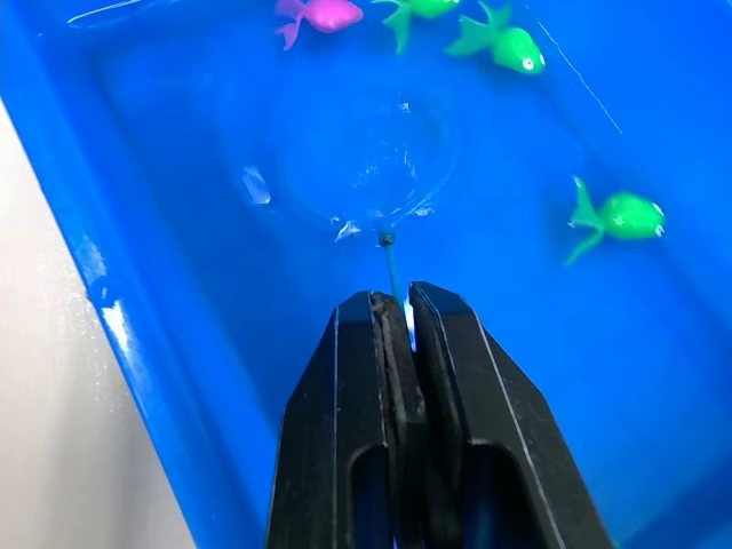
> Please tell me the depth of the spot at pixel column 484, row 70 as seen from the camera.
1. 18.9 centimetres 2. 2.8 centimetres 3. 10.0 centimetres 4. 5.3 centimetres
1. 18.9 centimetres
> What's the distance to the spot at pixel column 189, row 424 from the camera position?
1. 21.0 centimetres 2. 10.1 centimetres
2. 10.1 centimetres
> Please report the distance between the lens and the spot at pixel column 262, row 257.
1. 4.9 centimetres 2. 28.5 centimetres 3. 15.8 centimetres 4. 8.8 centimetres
3. 15.8 centimetres
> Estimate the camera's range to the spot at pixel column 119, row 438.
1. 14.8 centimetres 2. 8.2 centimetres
1. 14.8 centimetres
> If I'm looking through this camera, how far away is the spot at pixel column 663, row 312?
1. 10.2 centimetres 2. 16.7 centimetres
2. 16.7 centimetres
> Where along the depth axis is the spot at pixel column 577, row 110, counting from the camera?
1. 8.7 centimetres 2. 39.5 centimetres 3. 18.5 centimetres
3. 18.5 centimetres
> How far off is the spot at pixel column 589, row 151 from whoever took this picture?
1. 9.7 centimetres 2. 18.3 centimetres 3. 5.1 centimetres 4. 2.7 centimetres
2. 18.3 centimetres
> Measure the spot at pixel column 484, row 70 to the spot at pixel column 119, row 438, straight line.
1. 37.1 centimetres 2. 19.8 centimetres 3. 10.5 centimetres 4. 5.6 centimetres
2. 19.8 centimetres
